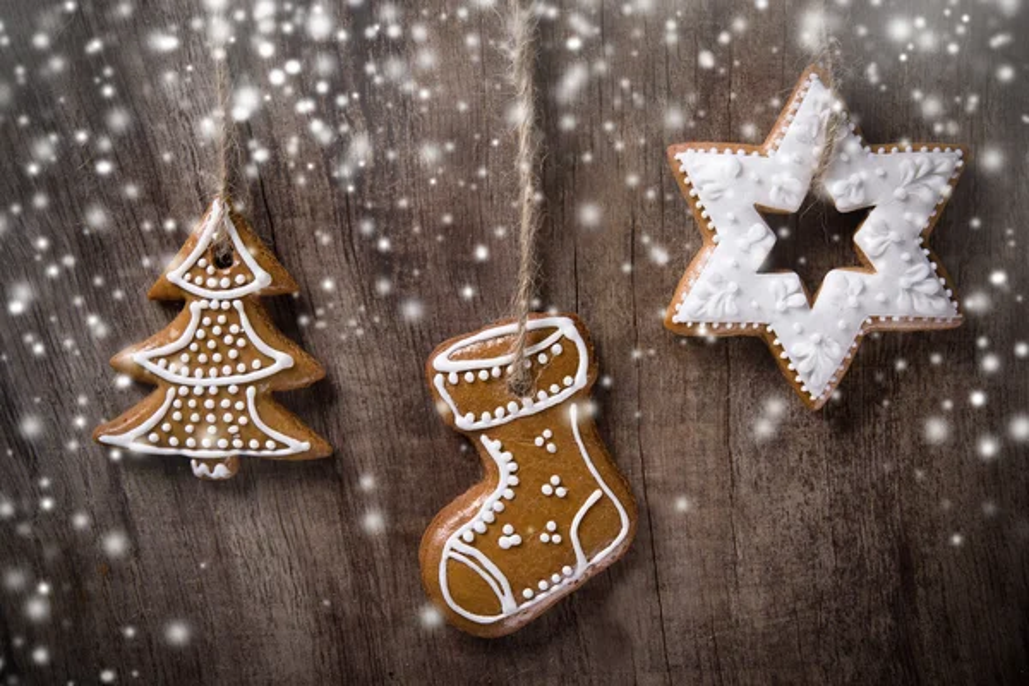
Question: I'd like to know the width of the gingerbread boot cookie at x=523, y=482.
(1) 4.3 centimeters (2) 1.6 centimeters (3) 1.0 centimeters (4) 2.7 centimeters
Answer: (1) 4.3 centimeters

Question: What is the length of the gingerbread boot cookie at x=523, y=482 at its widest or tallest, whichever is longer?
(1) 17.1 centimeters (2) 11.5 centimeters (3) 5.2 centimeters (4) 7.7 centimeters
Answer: (4) 7.7 centimeters

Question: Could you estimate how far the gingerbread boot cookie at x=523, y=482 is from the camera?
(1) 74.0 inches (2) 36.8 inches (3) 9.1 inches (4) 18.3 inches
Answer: (3) 9.1 inches

